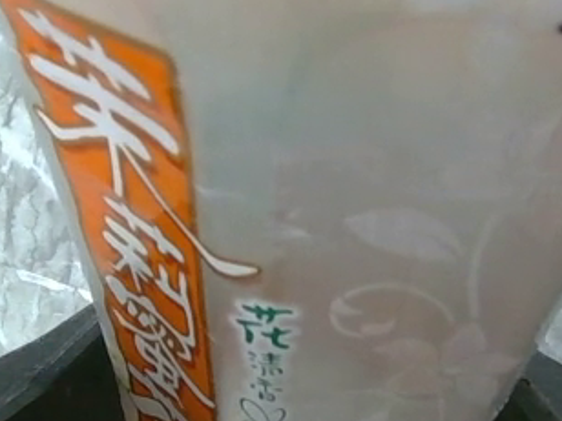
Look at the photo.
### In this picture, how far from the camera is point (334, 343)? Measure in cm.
~7.3 centimeters

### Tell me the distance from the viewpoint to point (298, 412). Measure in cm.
~8.5 centimeters

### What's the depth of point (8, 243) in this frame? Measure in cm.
~23.2 centimeters

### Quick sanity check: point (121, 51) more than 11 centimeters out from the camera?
No

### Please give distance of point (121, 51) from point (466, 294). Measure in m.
~0.037 meters

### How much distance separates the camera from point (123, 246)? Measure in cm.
~7.3 centimeters

